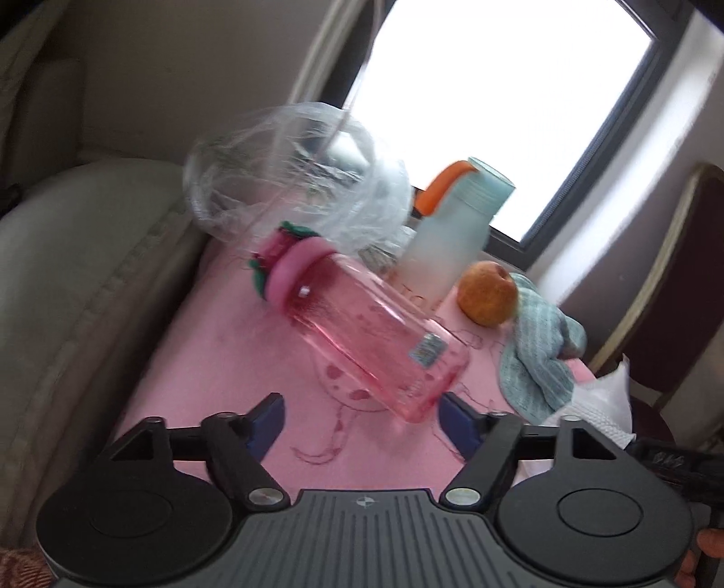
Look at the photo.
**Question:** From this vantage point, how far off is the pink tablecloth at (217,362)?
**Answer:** 21.8 cm

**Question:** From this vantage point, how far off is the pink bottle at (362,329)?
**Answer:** 21.9 cm

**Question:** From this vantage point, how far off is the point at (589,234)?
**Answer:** 47.5 cm

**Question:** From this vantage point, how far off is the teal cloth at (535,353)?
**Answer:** 33.1 cm

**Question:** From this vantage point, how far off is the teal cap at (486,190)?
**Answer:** 26.2 cm

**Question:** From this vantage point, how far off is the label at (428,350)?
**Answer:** 21.0 cm

